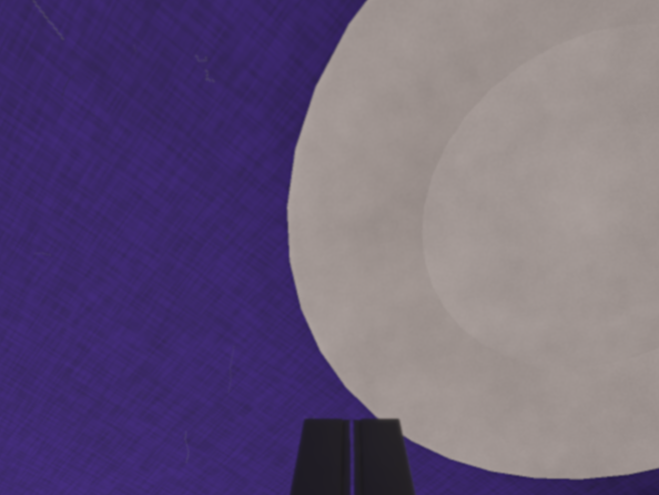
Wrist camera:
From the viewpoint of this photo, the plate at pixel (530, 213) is 0.197 metres away.
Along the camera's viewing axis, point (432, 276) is 0.211 metres out.
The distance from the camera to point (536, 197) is 0.195 metres.
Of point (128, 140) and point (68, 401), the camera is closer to point (128, 140).
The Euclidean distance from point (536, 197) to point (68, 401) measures 0.244 metres.
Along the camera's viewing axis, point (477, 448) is 0.229 metres out.
